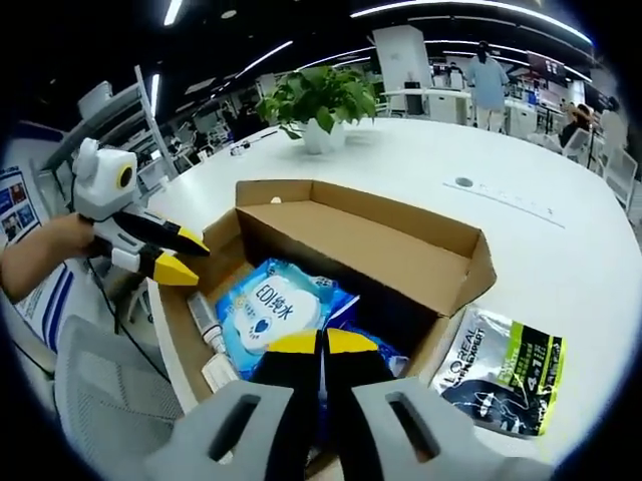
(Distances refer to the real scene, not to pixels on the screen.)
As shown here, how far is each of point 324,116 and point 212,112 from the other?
6236mm

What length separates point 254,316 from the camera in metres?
0.175

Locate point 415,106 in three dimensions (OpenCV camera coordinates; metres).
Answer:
(2.019, -2.813, 3.612)

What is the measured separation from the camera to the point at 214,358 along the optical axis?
14.3cm

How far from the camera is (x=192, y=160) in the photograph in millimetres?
4194

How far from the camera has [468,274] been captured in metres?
0.161

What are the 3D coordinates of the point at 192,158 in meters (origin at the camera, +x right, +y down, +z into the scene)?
(-3.178, -1.909, 4.211)

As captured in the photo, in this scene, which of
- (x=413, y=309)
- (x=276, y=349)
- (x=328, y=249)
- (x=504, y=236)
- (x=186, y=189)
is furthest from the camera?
(x=186, y=189)

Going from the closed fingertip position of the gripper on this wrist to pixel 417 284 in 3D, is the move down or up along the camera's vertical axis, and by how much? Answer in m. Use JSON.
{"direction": "up", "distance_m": 0.020}

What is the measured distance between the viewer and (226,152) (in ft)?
4.137

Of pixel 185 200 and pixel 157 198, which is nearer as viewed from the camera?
pixel 185 200

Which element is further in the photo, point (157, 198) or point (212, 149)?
point (212, 149)

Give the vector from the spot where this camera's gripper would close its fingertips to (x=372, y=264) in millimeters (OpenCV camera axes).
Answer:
(29, -33, 39)

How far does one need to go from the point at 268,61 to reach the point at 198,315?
692.8 cm

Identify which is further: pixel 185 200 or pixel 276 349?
pixel 185 200

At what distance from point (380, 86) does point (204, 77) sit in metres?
4.794

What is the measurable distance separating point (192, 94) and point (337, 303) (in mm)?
6899

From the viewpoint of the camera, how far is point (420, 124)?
73.8 centimetres

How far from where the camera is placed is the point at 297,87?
455mm

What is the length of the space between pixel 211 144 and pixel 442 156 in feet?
18.231

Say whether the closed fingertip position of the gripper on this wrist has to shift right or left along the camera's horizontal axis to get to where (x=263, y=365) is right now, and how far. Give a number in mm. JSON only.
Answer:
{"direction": "left", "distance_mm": 35}

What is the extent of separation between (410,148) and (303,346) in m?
0.611

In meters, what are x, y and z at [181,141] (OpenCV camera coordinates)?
(-3.875, -2.615, 4.431)

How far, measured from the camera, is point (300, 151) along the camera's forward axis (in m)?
0.736

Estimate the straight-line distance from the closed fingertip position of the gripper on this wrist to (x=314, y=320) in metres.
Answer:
0.021

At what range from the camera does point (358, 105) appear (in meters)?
0.522

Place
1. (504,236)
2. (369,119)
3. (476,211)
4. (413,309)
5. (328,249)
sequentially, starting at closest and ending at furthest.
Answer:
(413,309), (328,249), (504,236), (476,211), (369,119)
